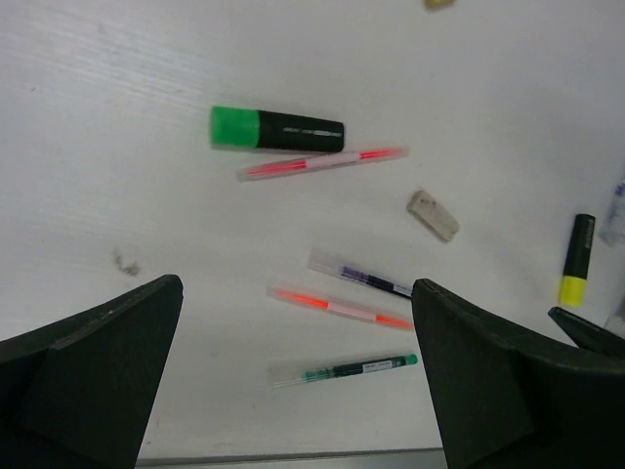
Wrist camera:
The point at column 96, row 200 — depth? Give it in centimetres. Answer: Around 25.4 cm.
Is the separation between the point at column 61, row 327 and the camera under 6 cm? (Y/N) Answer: N.
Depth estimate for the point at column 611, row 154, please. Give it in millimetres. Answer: Around 444 mm.
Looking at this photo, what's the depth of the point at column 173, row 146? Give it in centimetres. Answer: Around 26.9 cm.
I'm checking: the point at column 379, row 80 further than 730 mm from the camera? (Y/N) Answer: N.
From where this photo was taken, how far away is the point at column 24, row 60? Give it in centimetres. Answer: Around 23.4 cm.
